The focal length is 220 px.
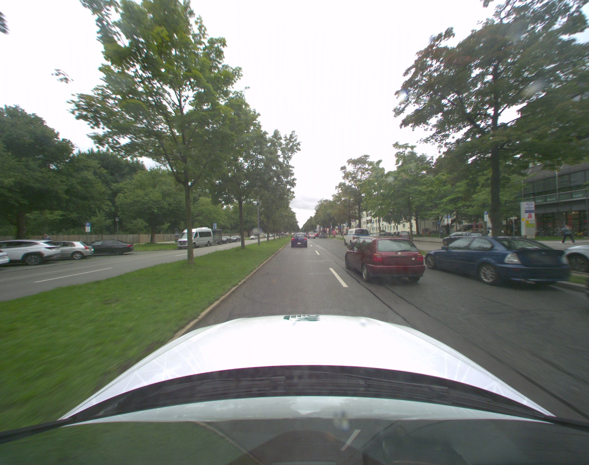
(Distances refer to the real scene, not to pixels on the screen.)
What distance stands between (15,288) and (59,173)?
17.4 m

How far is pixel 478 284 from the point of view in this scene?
20.6ft

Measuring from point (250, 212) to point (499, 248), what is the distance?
24339mm

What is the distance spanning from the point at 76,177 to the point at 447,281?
2685cm

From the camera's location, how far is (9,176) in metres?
12.7

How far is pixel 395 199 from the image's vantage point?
1583 cm

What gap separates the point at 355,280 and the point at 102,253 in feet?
76.9

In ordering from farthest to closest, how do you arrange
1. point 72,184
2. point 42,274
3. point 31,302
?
1. point 72,184
2. point 42,274
3. point 31,302

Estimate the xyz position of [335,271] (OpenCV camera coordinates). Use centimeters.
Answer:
(140, 153, 839)

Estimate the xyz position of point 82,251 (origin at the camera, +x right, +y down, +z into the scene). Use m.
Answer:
(-16.95, 1.59, 17.25)

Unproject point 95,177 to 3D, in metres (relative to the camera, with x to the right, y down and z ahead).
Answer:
(-18.62, -4.90, 20.23)

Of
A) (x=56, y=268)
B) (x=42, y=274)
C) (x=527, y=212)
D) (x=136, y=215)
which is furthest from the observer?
(x=136, y=215)

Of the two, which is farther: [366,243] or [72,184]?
[72,184]

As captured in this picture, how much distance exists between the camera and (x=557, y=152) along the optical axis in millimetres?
8337

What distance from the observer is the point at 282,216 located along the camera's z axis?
30.3 m

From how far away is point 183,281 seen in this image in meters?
6.21

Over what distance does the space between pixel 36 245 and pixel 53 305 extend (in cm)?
1611

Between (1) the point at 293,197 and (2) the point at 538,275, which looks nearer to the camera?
(2) the point at 538,275

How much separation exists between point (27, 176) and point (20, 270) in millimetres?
6812

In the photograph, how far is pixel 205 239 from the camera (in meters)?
31.3

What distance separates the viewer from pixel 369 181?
21.5m

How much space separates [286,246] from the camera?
24.7 meters

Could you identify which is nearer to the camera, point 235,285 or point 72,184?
point 235,285
